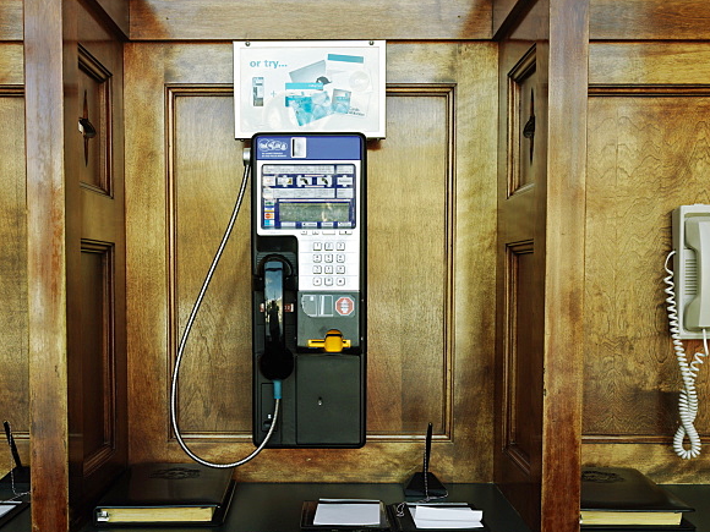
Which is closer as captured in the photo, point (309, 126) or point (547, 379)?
point (547, 379)

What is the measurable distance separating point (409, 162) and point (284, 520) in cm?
91

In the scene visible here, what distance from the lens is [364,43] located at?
80.8 inches

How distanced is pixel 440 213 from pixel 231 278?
1.77ft

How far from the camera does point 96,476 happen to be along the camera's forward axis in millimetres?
1733

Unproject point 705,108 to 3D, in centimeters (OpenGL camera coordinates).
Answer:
(84, 38, -208)

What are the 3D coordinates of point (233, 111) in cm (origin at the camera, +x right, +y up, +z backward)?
(-30, 38, -207)

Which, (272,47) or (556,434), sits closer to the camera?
(556,434)

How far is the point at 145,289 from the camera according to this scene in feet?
6.79

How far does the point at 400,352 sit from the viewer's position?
82.0 inches

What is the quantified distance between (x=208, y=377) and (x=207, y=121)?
632 mm

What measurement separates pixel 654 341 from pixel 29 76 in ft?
5.03

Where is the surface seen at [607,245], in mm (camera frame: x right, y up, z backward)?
(616, 48, -2071)

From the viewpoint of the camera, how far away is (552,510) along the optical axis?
5.01ft

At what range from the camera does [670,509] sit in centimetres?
167

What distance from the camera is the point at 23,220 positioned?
2.07 metres

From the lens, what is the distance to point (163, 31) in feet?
6.69

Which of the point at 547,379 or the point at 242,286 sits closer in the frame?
the point at 547,379

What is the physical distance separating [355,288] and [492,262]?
41cm

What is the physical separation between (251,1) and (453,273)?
814 millimetres

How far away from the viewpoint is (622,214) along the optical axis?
2072 mm
